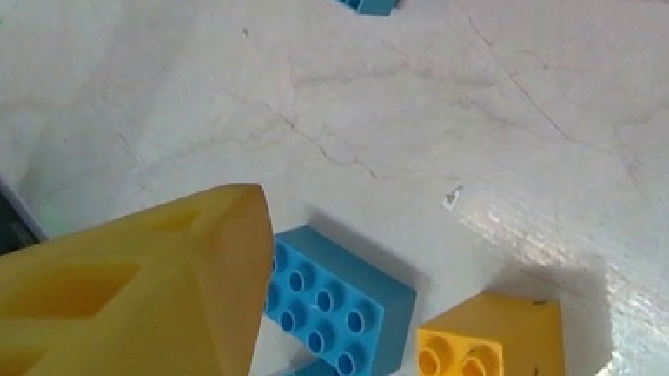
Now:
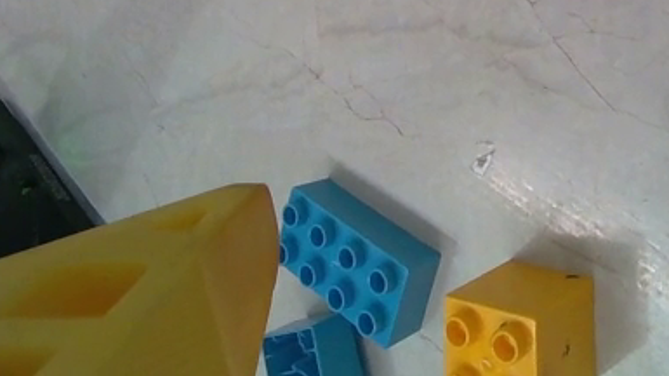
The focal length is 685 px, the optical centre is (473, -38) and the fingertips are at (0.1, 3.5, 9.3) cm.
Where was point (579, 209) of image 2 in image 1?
[542, 237]
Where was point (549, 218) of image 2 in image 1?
[516, 248]
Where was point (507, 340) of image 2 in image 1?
[475, 365]
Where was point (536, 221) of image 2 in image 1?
[503, 252]
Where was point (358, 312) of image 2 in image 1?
[338, 353]
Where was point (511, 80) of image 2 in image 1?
[474, 118]
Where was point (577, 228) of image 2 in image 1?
[542, 256]
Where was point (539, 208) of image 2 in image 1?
[506, 238]
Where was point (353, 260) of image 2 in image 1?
[331, 302]
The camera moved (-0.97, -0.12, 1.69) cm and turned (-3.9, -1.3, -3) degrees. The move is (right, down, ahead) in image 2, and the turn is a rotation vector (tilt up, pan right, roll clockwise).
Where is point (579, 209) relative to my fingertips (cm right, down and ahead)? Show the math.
Match in image 1: (542, 237)
Lens distortion: small
With the camera's turn undone = (542, 237) rotated by (3.9, 1.3, 3) degrees = (543, 188)
Disparity in x = 543 - 579 = -36 px
Pixels from centre = 543 - 473 = 70 px
Depth = (focal length × move right - pixels from centre × move ahead) / disparity = (685 × (-0.97) - 70 × 1.69) / (-36) = (-664.45 - 118.3) / (-36) = -782.75 / (-36) = 21.7 cm
Right of the camera = (x - centre x) × depth / focal length = (579 - 473) × 21.7 / 685 = 3.4 cm
Down from the camera = (y - centre y) × depth / focal length = (209 - (-38)) × 21.7 / 685 = 7.8 cm
From the fingertips = (right, down, depth) - fingertips = (3.4, 7.8, 21.7) - (0.1, 3.5, 9.3) = (3.3, 4.3, 12.4) cm
Would the fingertips close on that exact spot? no
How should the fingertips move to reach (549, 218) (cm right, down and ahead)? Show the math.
Match in image 1: (516, 248)
Lens distortion: small
With the camera's turn undone = (516, 248) rotated by (3.9, 1.3, 3) degrees = (517, 197)
Disparity in x = 517 - 549 = -32 px
Pixels from centre = 517 - 473 = 44 px
Depth = (focal length × move right - pixels from centre × move ahead) / disparity = (685 × (-0.97) - 44 × 1.69) / (-32) = (-664.45 - 74.36) / (-32) = -738.81 / (-32) = 23.1 cm
Right of the camera = (x - centre x) × depth / focal length = (549 - 473) × 23.1 / 685 = 2.6 cm
Down from the camera = (y - centre y) × depth / focal length = (218 - (-38)) × 23.1 / 685 = 8.6 cm
From the fingertips = (right, down, depth) - fingertips = (2.6, 8.6, 23.1) - (0.1, 3.5, 9.3) = (2.5, 5.1, 13.8) cm
Would the fingertips close on that exact spot? no
